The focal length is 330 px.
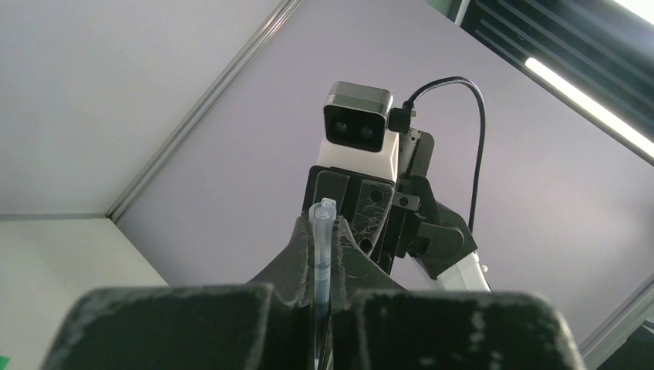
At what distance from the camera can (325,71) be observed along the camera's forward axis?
833mm

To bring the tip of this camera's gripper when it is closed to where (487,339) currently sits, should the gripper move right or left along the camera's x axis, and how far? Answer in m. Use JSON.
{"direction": "right", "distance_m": 0.017}

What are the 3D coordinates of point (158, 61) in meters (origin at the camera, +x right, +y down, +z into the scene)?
(-0.341, -0.250, 0.659)

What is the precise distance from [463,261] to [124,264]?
0.723m

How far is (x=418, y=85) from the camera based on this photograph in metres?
0.790

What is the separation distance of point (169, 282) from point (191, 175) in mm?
286

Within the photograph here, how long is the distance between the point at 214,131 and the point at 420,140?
0.701 m

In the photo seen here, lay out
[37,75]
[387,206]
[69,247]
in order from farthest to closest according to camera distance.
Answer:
[69,247]
[37,75]
[387,206]

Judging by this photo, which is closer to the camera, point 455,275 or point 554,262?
point 455,275

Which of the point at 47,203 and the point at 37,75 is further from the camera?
the point at 47,203

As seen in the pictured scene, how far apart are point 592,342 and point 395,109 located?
0.783m

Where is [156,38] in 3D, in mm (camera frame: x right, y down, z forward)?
(-325, -280, 621)

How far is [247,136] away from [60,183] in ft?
1.336

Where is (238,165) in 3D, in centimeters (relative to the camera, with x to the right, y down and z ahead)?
(-23.2, -5.4, 85.4)

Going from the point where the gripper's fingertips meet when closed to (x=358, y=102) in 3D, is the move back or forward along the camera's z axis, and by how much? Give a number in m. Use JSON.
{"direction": "forward", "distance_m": 0.063}

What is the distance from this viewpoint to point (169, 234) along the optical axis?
0.872 meters

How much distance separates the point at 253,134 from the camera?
0.853 meters

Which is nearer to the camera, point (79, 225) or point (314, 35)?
point (79, 225)

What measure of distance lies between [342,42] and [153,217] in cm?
67.6

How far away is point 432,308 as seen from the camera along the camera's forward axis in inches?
1.30

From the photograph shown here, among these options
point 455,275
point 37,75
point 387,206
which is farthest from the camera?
point 37,75

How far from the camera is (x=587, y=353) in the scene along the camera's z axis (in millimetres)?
677

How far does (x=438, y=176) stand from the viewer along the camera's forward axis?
76.0 cm

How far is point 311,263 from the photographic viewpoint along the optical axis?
9.4cm

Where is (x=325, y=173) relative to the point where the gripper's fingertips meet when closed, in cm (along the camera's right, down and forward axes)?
(0.0, -2.7, 8.0)

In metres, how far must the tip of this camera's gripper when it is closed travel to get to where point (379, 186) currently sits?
0.078

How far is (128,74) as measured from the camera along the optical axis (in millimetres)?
625
